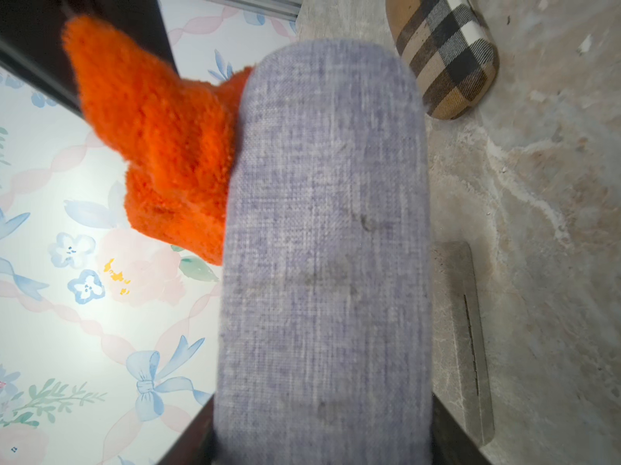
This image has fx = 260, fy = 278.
What's the camera depth reading for point (556,315), in mm? A rough figure will do. Answer: approx. 167 mm
Tell me the distance from the camera to point (227,241). [mm] A rough figure will do. Answer: approx. 70 mm
Point (490,374) farther than point (308,60) by, in mm? A rough figure will do. Answer: approx. 143 mm
depth check: point (582,51) beyond point (165,306)? Answer: no
Work out how far point (320,78) is from the camera's viewpoint. [mm] A rough figure will do. Answer: approx. 68 mm
Next, the distance between point (308,60) and point (556,315). [mm] A rough figure will do. Answer: approx. 215 mm
